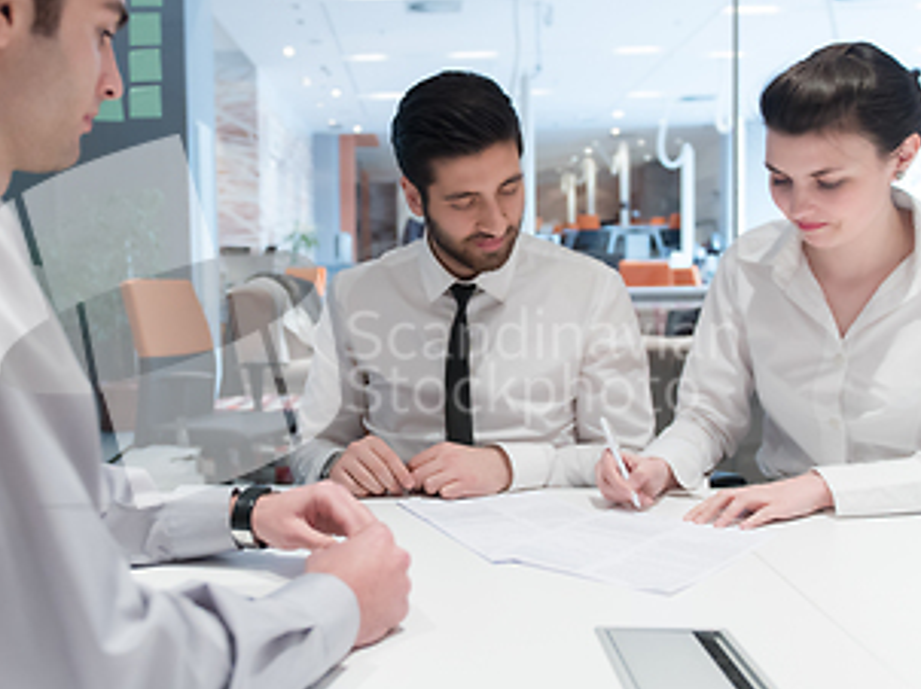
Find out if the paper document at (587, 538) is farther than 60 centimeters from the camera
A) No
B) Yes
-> B
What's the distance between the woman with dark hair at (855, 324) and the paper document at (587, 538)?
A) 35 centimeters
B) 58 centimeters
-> B
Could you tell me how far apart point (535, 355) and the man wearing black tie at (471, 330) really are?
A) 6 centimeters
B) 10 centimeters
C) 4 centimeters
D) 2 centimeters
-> B
